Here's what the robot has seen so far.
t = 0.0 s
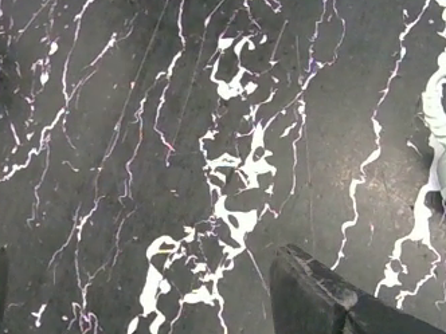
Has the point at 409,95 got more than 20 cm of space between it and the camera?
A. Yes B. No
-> A
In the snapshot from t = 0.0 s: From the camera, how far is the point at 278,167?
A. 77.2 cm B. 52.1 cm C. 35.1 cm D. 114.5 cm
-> C
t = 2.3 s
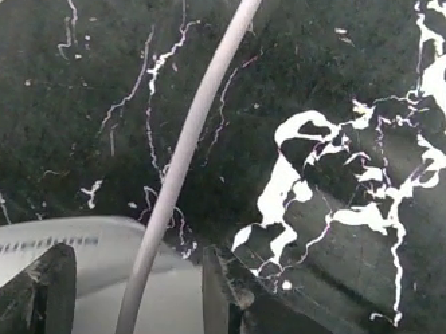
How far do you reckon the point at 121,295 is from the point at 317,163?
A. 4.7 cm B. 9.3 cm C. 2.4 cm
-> B
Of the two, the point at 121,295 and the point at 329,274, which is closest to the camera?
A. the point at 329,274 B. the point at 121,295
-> B
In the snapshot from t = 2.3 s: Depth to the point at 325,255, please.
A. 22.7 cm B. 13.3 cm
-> A
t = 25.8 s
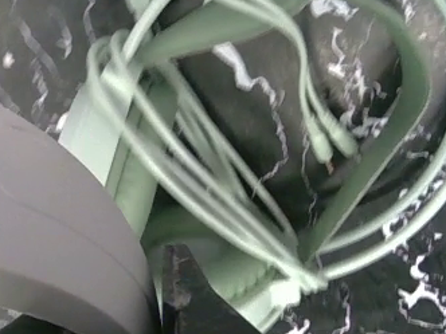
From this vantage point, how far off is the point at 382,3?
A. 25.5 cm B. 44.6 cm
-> A
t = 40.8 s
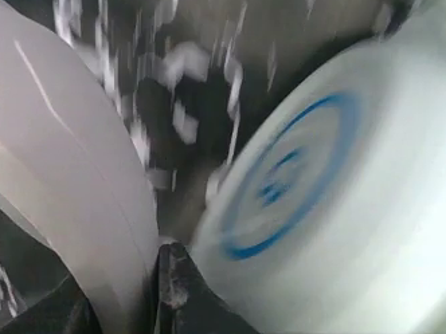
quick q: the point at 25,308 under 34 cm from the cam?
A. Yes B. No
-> A
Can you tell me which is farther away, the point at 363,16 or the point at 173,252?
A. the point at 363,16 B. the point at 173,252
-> A
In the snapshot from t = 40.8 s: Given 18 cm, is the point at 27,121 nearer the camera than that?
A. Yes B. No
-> A
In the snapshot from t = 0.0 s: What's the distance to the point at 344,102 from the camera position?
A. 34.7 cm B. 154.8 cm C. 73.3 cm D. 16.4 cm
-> A
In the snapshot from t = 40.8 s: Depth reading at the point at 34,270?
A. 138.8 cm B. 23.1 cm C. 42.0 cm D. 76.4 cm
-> B
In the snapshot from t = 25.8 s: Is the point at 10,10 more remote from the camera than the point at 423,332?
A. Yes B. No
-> B
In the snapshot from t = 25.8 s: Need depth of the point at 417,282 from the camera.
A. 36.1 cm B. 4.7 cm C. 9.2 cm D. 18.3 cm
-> A
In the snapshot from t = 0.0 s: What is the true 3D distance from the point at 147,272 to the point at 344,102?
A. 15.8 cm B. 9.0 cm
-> A
